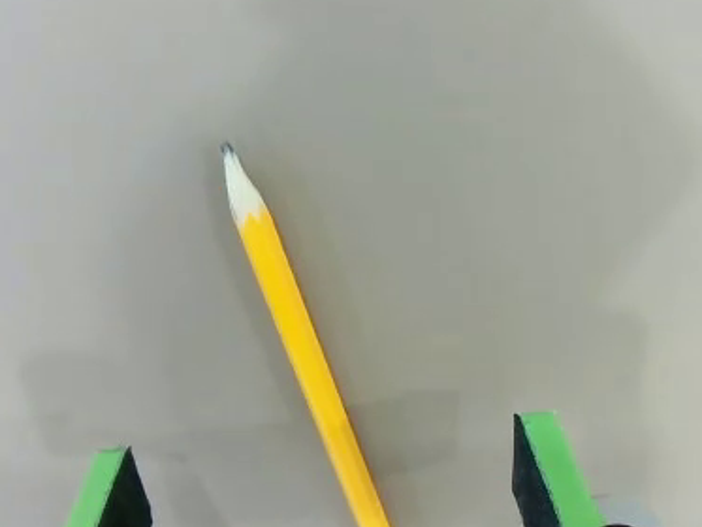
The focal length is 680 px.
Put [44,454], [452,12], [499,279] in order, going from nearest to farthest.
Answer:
[452,12]
[499,279]
[44,454]

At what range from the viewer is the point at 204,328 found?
0.518 feet

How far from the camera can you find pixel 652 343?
0.156m

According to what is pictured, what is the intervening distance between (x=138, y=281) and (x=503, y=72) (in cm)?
9.4

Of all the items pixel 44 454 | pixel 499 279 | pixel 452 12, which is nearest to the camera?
pixel 452 12

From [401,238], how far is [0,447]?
0.425 feet

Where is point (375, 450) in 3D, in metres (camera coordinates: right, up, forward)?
(0.006, -0.048, 0.170)

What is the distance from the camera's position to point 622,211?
0.471ft

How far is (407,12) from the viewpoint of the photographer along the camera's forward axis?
130mm

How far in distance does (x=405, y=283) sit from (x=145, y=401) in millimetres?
73

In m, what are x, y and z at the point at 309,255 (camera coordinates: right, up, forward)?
(-0.009, 0.002, 0.150)

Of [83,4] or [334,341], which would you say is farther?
[334,341]

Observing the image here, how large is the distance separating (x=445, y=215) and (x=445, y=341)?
3.1cm

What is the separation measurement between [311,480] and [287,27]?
0.113 metres

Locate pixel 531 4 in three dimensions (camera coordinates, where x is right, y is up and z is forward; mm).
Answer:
(37, 52, 128)

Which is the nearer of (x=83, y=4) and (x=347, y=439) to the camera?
(x=83, y=4)

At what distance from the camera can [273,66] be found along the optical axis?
0.135 metres

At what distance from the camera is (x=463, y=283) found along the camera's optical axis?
0.151 meters

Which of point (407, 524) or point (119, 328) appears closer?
point (119, 328)

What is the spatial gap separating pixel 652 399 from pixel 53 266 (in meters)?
0.153

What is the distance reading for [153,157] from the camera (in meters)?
0.142

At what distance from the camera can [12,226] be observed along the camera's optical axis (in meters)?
0.150

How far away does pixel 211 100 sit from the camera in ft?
0.451
